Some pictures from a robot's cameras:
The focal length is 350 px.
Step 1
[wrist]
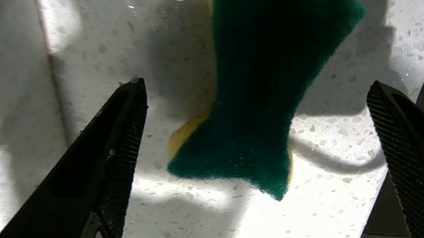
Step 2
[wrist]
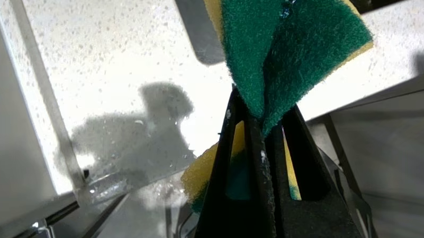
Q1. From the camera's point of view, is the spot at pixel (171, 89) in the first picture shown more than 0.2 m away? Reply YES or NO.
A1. NO

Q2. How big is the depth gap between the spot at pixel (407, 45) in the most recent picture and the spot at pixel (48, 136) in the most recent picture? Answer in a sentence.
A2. Along the depth axis, the spot at pixel (407, 45) in the most recent picture lies beyond the spot at pixel (48, 136) in the most recent picture by 0.092 m.

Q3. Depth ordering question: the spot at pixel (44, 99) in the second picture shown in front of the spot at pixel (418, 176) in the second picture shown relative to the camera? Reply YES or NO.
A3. YES

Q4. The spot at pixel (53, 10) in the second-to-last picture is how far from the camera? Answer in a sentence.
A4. Measured from the camera, the spot at pixel (53, 10) in the second-to-last picture is 0.135 m away.

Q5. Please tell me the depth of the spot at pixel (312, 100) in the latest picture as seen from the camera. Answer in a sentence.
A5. Seen from the camera, the spot at pixel (312, 100) in the latest picture lies at a depth of 0.390 m.

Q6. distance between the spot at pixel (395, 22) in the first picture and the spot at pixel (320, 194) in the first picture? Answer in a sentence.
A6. From the spot at pixel (395, 22) in the first picture to the spot at pixel (320, 194) in the first picture it is 0.094 m.

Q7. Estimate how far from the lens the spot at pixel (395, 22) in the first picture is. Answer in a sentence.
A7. In camera coordinates, the spot at pixel (395, 22) in the first picture has a depth of 0.131 m.

